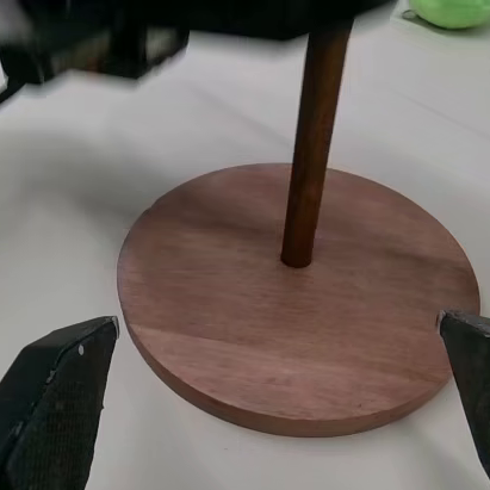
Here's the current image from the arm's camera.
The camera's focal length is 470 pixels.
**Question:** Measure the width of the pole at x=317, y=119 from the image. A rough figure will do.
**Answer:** 11mm

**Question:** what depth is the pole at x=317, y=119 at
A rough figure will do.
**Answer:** 146mm

